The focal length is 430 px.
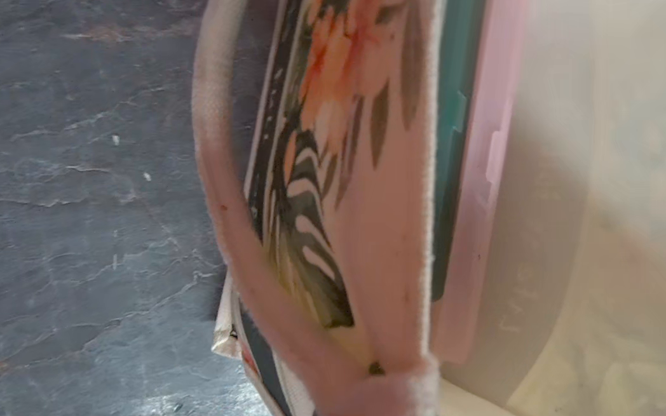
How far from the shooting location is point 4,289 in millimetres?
310

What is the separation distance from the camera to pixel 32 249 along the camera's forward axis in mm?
311

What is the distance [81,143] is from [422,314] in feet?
1.00

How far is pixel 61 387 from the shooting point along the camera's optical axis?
1.050 ft

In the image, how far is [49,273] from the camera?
12.34 inches

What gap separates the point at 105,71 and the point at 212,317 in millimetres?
173

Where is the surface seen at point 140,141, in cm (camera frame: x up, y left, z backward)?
(4.3, 12.7, -31.7)

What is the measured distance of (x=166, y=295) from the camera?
0.33 m

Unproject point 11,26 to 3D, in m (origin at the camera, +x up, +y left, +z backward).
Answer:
(0.107, 0.196, -0.299)

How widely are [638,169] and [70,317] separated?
0.35 meters

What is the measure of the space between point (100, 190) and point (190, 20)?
125 mm

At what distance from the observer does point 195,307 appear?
0.33 m

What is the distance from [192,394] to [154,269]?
9.0cm

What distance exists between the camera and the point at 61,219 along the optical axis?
312 mm

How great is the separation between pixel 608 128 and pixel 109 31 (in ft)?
1.03

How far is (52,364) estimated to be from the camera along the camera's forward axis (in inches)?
12.52

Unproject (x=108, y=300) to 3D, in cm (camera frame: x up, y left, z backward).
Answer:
(-5.8, 14.8, -32.1)

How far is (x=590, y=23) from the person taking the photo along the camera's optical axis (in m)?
0.19
